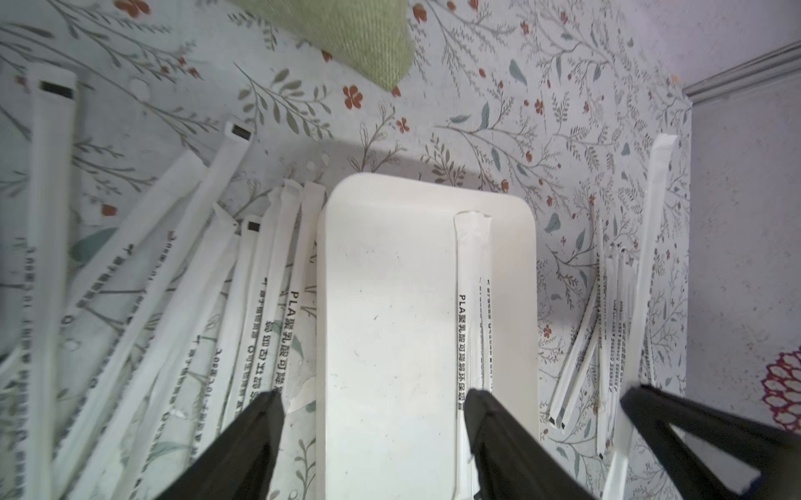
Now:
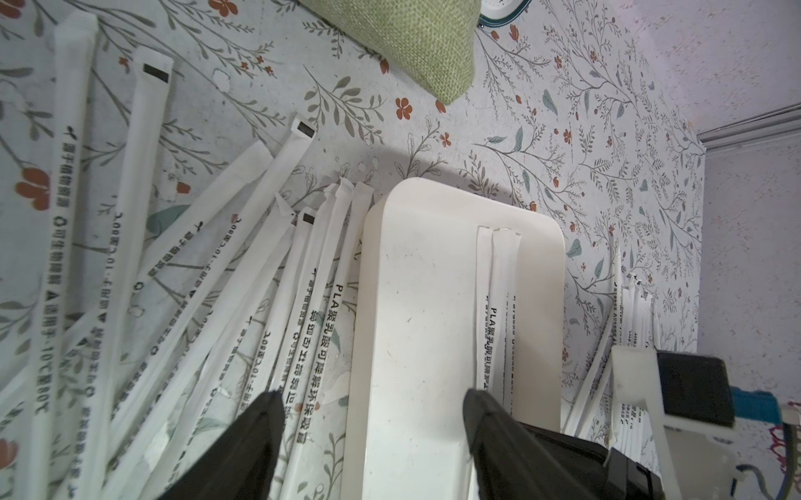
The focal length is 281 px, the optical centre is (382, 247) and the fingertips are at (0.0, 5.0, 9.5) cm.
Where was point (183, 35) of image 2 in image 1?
[88, 43]
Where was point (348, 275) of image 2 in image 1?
[304, 279]
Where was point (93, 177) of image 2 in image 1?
[4, 210]
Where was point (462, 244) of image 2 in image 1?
[430, 233]
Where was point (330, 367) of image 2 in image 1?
[293, 375]
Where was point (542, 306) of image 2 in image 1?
[517, 288]
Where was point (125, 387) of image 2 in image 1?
[66, 424]
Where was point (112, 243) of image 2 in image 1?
[27, 280]
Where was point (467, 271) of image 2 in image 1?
[439, 260]
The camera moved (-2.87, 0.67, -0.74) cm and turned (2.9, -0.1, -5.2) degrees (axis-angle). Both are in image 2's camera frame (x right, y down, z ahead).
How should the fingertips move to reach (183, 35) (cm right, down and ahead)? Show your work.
In image 1: (88, 43)
Lens distortion: small
Corrected for the turn = (88, 43) rotated by (-2.9, 0.1, 5.2) degrees = (118, 40)
Shift in x = 118 - 183 = -65 px
Pixels from centre = 118 - 382 = -264 px
Depth = (focal length · move right - pixels from centre · move ahead) / shift = (281 · (-2.87) - (-264) · (-0.74)) / (-65) = (-806.47 - 195.36) / (-65) = -1001.83 / (-65) = 15.4 cm
Right of the camera ≈ -10.9 cm
Down from the camera ≈ -11.0 cm
From the fingertips = (right, down, depth) - fingertips = (-10.9, -11.0, 15.4) - (0.0, 5.0, 9.5) = (-10.9, -16.0, 5.9) cm
Between the fingers? no
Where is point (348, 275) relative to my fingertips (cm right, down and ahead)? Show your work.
In image 1: (304, 279)
Lens distortion: small
Corrected for the turn = (304, 279) rotated by (-2.9, 0.1, 5.2) degrees = (301, 286)
Shift in x = 301 - 348 = -47 px
Pixels from centre = 301 - 382 = -81 px
Depth = (focal length · move right - pixels from centre · move ahead) / shift = (281 · (-2.87) - (-81) · (-0.74)) / (-47) = (-806.47 - 59.94) / (-47) = -866.41 / (-47) = 18.4 cm
Right of the camera = (x - centre x) · depth / focal length = (348 - 382) · 18.4 / 281 = -2.2 cm
Down from the camera = (y - centre y) · depth / focal length = (275 - 247) · 18.4 / 281 = 1.8 cm
From the fingertips = (right, down, depth) - fingertips = (-2.2, 1.8, 18.4) - (0.0, 5.0, 9.5) = (-2.2, -3.2, 8.9) cm
Between the fingers? no
